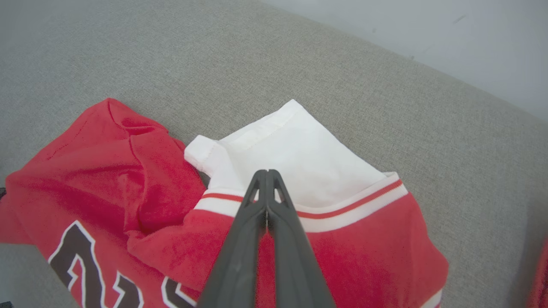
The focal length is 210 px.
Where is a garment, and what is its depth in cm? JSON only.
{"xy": [383, 264], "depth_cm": 11.9}
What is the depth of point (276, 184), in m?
0.091
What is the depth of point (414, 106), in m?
0.218
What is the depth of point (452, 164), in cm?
18.5
